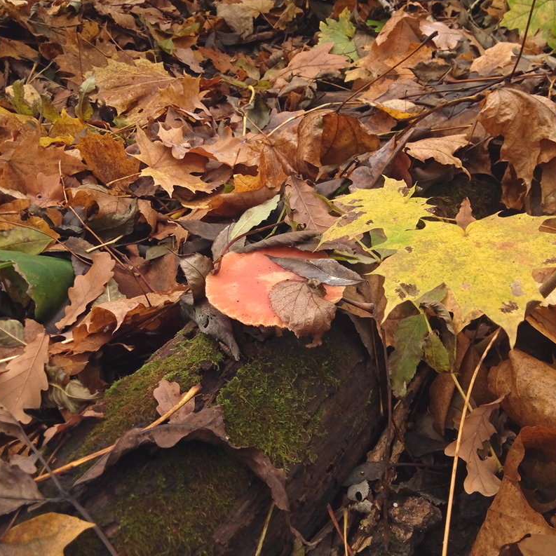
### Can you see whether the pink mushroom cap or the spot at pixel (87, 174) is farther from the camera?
The spot at pixel (87, 174)

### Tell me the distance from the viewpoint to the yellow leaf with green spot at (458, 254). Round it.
About 28 centimetres

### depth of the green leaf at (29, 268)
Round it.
About 38 centimetres

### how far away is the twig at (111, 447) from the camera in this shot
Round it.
About 30 centimetres

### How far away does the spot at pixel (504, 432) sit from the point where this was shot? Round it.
About 36 centimetres

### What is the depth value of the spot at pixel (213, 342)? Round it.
About 34 centimetres

